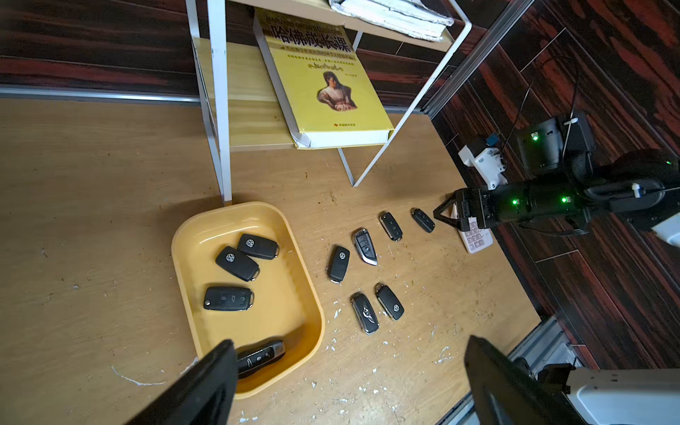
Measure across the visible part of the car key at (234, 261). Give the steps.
Real span: about 7.0 cm
Opposite edges: (220, 253), (257, 275)
Apparent span = sqrt((257 - 220)^2 + (275 - 253)^2) = 43 px
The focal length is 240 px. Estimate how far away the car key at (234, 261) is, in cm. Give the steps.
Distance = focal length * real span / apparent span = 240 * 7.0 / 43 = 39.1 cm
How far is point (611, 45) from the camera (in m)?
0.509
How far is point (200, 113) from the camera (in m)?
0.501
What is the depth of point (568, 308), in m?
0.643
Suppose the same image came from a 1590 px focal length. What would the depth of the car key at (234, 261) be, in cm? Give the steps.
Distance = focal length * real span / apparent span = 1590 * 7.0 / 43 = 258.8 cm
